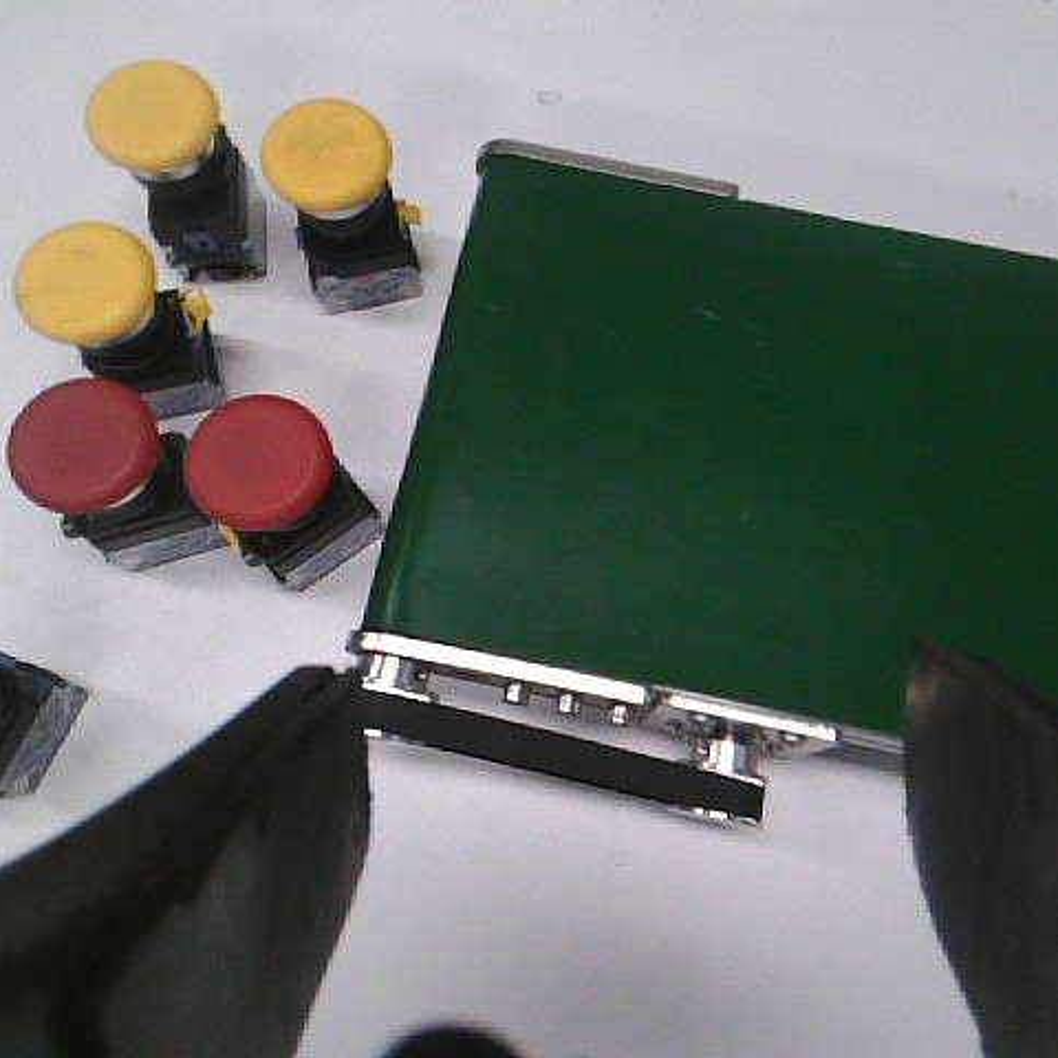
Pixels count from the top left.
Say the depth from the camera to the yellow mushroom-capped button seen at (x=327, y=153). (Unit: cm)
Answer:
32.2cm
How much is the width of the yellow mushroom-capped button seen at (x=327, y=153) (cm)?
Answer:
3.7cm
